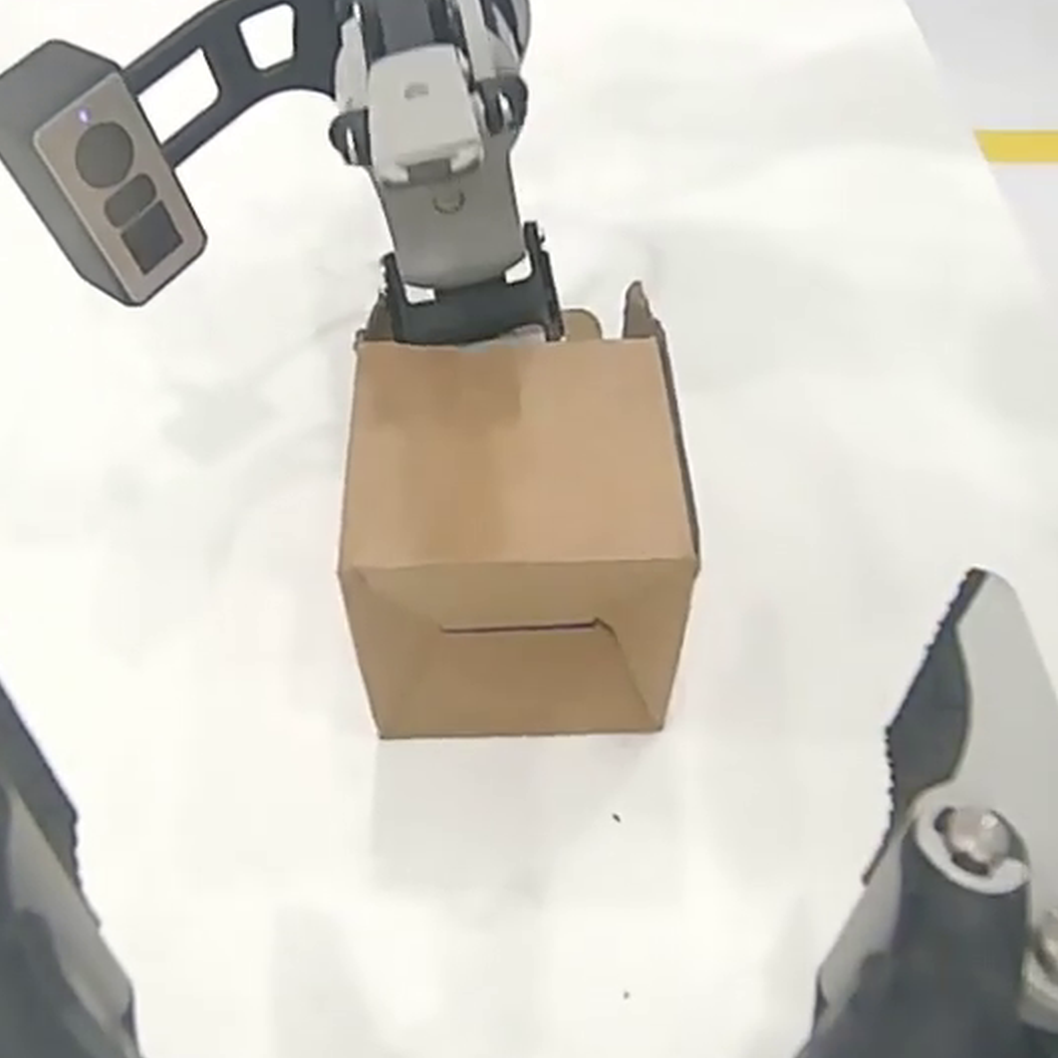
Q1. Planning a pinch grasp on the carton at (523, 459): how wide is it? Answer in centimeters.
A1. It's about 8.1cm across.

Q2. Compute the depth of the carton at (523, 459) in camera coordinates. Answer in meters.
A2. The camera is 0.229m from the carton at (523, 459).

